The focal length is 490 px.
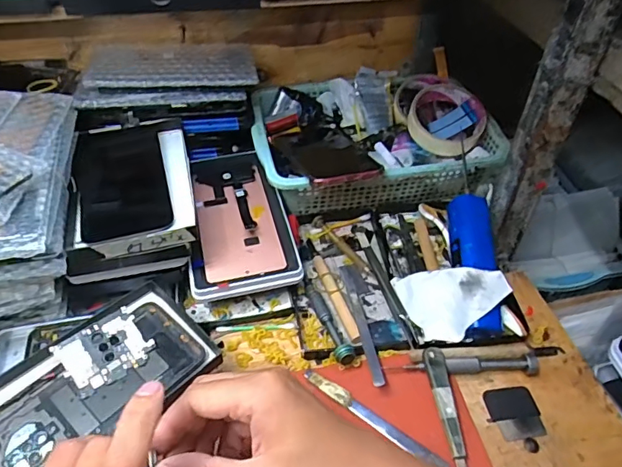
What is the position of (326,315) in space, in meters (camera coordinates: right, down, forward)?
(0.014, 0.072, 0.439)

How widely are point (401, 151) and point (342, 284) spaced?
173 millimetres

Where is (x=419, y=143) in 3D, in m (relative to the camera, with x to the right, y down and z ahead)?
(0.122, -0.101, 0.554)

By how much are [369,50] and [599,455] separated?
46.8 centimetres

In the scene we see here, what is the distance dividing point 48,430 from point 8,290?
0.369ft

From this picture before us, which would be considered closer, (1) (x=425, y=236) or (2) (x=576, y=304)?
(1) (x=425, y=236)

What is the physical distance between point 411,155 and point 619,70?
8.99 inches

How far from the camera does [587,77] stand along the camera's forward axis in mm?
363

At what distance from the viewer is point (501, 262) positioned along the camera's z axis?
503 millimetres

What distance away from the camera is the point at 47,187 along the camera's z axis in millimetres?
389

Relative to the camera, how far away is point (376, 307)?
463mm

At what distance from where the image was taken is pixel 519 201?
447 millimetres

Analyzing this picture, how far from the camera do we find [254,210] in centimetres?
48.9

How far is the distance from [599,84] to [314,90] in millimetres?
323

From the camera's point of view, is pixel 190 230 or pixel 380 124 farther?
pixel 380 124

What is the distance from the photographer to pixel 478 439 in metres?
0.376

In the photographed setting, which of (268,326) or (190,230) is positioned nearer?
(190,230)

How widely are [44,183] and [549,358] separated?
44.1cm

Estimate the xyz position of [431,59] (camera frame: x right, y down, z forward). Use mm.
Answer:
(150, -216, 616)

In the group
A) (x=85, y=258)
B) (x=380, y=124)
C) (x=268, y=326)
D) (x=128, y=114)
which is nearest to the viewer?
(x=85, y=258)

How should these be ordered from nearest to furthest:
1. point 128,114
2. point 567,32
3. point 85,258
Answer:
point 567,32
point 85,258
point 128,114

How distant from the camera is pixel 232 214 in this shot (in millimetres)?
485

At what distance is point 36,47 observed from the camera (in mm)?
522
